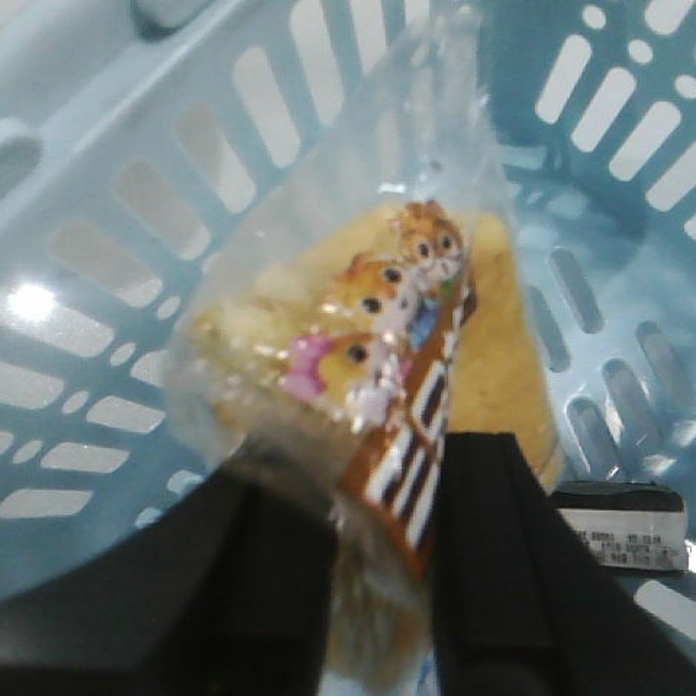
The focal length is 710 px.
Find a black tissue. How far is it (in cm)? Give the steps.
Location: (622, 521)
Edge pixels: (617, 568), (621, 483)
Size in the image = √((621 - 617)² + (568 - 483)²) = 85 px
Physical size ≈ 3.1 cm
Depth = focal length × physical size / size in the image = 710 × 3.1 / 85 = 25.9 cm
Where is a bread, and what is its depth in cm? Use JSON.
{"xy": [361, 312], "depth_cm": 9.5}
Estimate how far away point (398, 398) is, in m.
0.09
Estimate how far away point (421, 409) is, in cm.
9.4
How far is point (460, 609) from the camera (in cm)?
7.5
